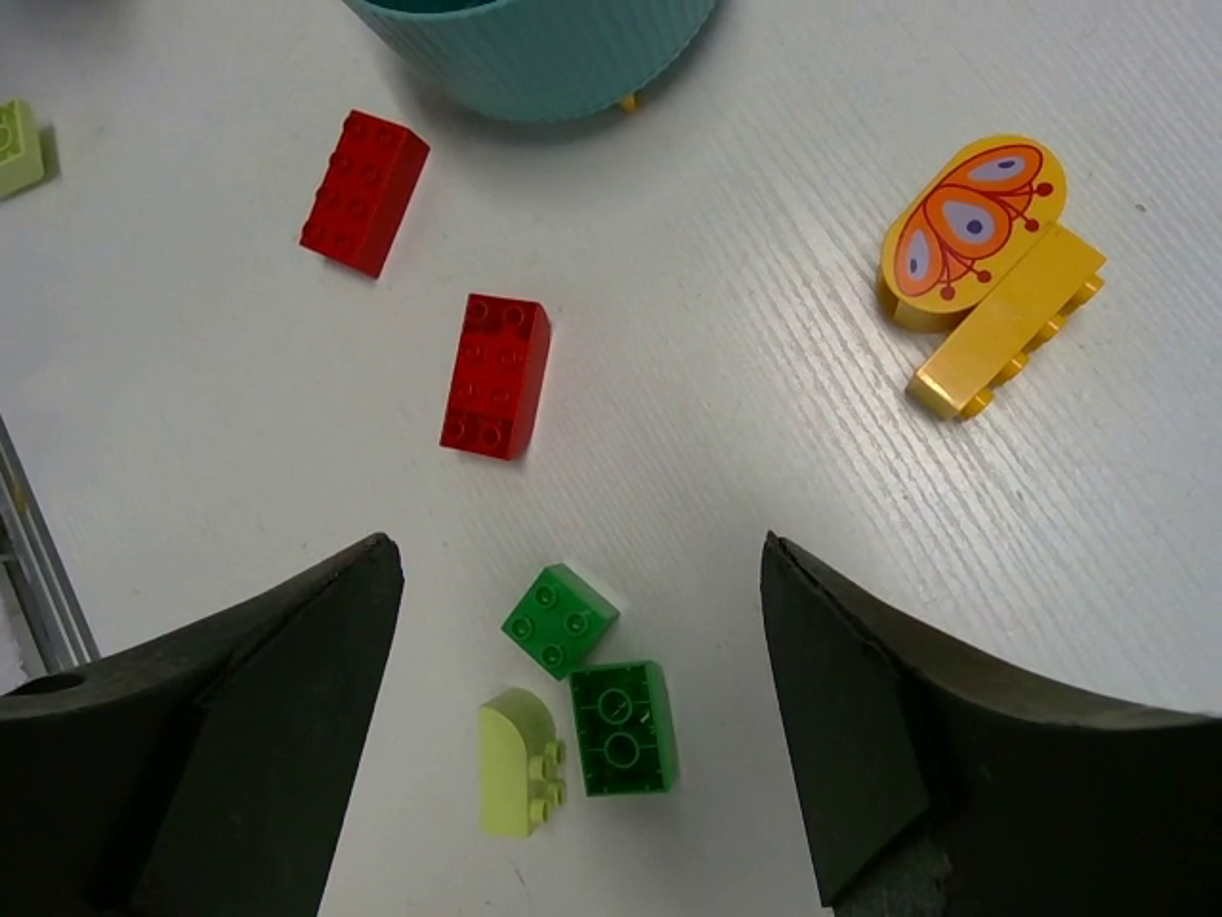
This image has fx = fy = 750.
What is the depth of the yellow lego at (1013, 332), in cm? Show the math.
Real span ≈ 2.1 cm
Opposite edges: (981, 303), (1032, 349)
Span in pixels = sqrt((1032 - 981)^2 + (349 - 303)^2) = 69 px
Depth = focal length * real span / span in pixels = 750 * 2.1 / 69 = 22.8 cm
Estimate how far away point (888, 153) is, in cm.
27.7
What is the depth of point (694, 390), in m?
0.294
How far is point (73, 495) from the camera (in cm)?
38.4
